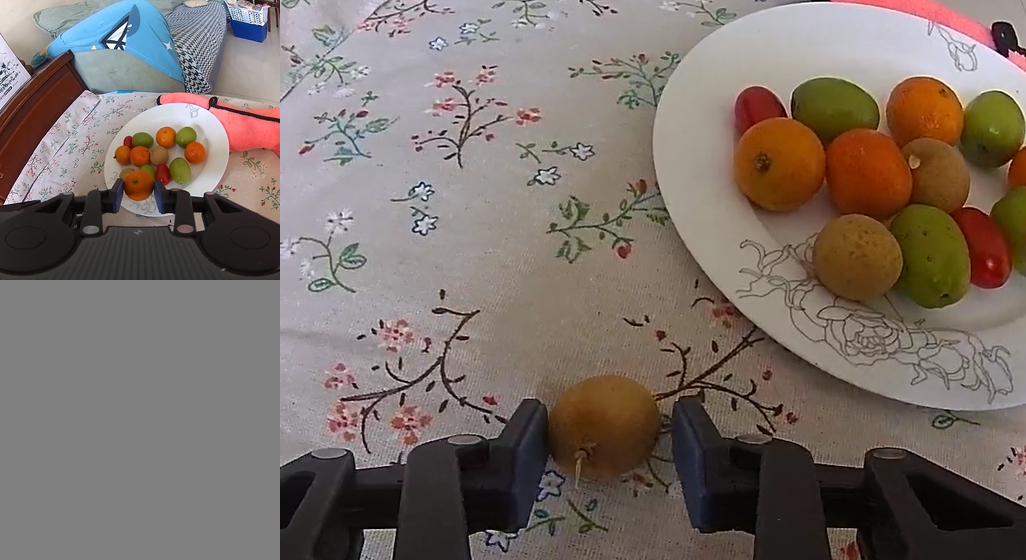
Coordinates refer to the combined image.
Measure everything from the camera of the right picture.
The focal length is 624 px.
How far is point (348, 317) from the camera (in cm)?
19.1
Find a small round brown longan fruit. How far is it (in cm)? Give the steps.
Pixel: (604, 425)
Edges: (605, 374), (605, 481)
Size in pixels = 481 - 374 = 107 px
True size ≈ 2.8 cm
Depth = focal length * true size / size in pixels = 624 * 2.8 / 107 = 16.3 cm
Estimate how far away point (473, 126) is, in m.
0.246
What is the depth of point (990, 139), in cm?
21.9
